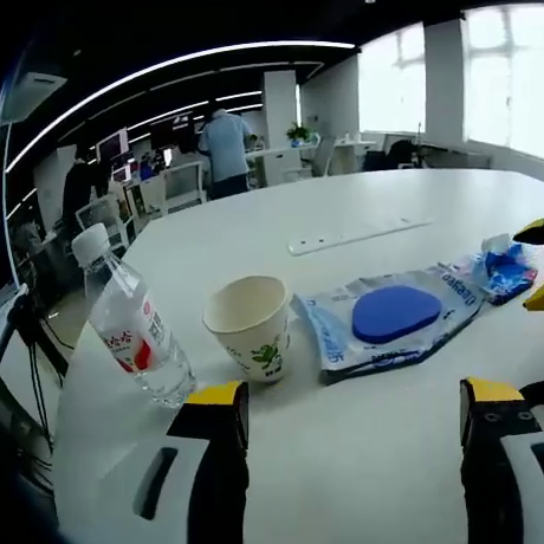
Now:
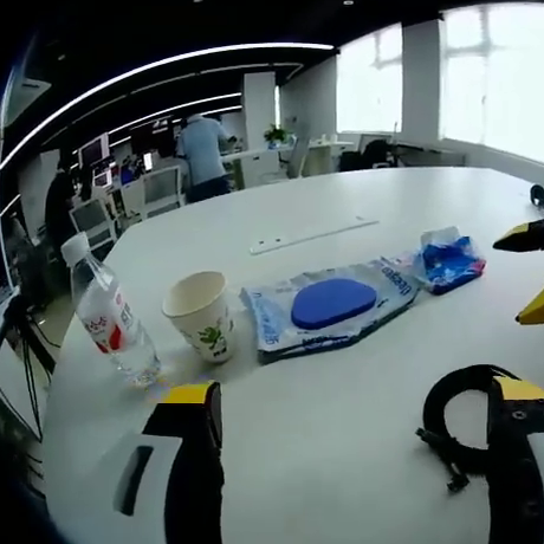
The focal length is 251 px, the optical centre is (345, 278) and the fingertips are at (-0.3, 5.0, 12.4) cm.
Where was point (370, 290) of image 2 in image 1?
[434, 299]
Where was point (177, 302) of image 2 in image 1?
[225, 312]
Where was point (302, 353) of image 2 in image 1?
[370, 371]
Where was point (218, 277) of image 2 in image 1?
[276, 284]
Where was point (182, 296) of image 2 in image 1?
[230, 305]
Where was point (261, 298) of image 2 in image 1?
[316, 307]
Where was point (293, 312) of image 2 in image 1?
[355, 324]
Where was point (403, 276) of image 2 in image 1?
[467, 284]
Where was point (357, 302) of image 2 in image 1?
[423, 312]
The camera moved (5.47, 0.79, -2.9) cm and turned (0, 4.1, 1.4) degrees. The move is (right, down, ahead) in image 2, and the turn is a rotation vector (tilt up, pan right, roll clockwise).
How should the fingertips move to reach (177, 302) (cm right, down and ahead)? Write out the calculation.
In image 1: (225, 312)
Lens distortion: too large to triangulate
Depth ≈ 22.0 cm
Right of the camera ≈ -17.6 cm
Down from the camera ≈ 2.5 cm
Offset = (right, down, depth) − fingertips = (-17.6, 2.5, 22.0) − (-0.3, 5.0, 12.4) = (-17.3, -2.5, 9.6) cm
If I closed now, would that point be between the fingertips? no
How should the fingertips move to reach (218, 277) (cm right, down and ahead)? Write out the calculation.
In image 1: (276, 284)
Lens distortion: too large to triangulate
Depth ≈ 23.9 cm
Right of the camera ≈ -13.4 cm
Down from the camera ≈ -0.1 cm
Offset = (right, down, depth) − fingertips = (-13.4, -0.1, 23.9) − (-0.3, 5.0, 12.4) = (-13.1, -5.1, 11.5) cm
If I closed now, would that point be between the fingertips? no
